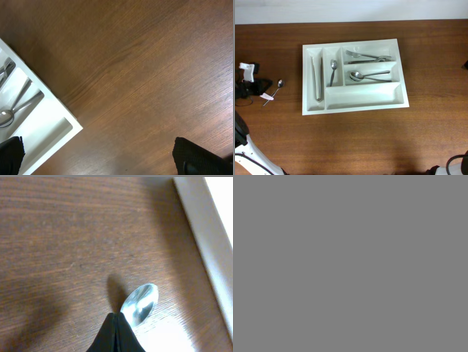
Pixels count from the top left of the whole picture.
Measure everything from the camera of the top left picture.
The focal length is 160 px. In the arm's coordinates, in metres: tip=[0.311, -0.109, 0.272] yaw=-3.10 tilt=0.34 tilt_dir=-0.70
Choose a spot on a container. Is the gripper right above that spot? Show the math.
Container: pixel (40, 131)
Where the gripper would land: (128, 78)
Error right in the picture: about -0.244 m
Error up in the picture: about -0.164 m
Picture right, in the arm's axes = (cos(yaw), sin(yaw)) = (cos(-3.10), sin(-3.10)) = (-0.999, -0.042)
Picture up, in the arm's axes = (-sin(yaw), cos(yaw)) = (0.042, -0.999)
Move = error right * picture right + error up * picture up = -0.244 * (-0.999, -0.042) + (-0.164) * (0.042, -0.999) = (0.237, 0.174) m
Target = tip + move = (0.311, -0.109) + (0.237, 0.174) = (0.548, 0.065) m
Length of the move = sqrt(0.237^2 + 0.174^2) = 0.294 m
Lined up (within 0.02 m)? 0.294 >= 0.02, so no
